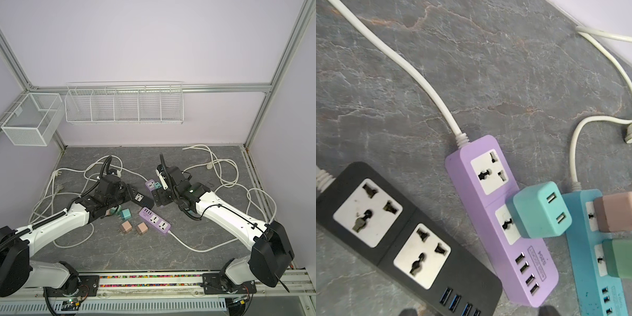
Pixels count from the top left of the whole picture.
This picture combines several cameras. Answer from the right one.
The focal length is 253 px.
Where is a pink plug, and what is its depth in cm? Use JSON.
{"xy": [619, 211], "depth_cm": 29.2}
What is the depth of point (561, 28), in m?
0.425
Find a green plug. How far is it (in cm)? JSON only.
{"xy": [630, 258], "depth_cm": 28.4}
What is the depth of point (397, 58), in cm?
23.4
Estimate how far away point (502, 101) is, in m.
0.315
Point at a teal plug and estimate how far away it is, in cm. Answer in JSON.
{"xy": [539, 209], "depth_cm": 21.0}
